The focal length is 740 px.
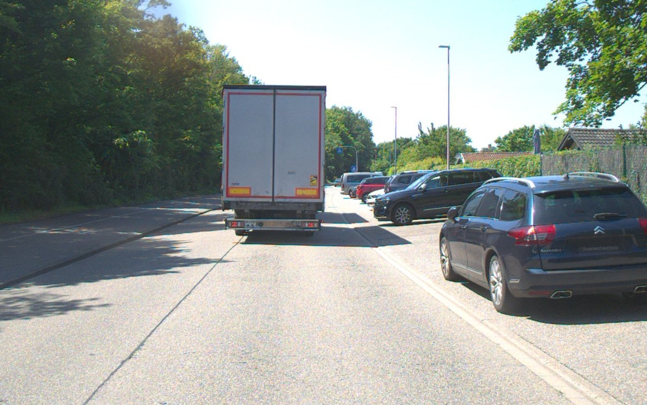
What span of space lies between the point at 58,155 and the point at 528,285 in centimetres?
2721

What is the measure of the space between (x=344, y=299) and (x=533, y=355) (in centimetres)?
337

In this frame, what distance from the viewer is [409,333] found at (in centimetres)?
749

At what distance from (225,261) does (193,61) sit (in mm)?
41096

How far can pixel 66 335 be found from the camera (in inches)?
292

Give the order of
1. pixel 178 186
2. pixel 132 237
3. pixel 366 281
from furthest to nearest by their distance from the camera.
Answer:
pixel 178 186 > pixel 132 237 > pixel 366 281

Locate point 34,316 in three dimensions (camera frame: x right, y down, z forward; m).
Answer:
(-3.44, 1.29, 8.76)

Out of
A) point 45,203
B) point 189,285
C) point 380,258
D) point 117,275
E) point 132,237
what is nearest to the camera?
point 189,285

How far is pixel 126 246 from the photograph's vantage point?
747 inches

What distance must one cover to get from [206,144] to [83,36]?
3550 cm

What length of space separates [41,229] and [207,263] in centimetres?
1031

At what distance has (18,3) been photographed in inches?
1008

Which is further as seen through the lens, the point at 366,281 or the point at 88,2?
the point at 88,2

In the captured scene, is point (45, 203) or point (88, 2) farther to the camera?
point (45, 203)

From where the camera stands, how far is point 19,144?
26.4 meters

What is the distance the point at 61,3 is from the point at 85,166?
36.6ft

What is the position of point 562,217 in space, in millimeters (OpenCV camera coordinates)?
(2541, 152, 8033)

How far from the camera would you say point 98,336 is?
7500 mm

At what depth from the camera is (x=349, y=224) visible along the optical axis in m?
26.8

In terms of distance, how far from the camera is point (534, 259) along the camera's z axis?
26.0ft

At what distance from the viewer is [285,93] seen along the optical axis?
17885mm

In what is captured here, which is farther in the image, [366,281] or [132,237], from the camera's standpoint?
[132,237]

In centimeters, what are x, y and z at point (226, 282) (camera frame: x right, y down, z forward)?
(-147, 114, 1119)
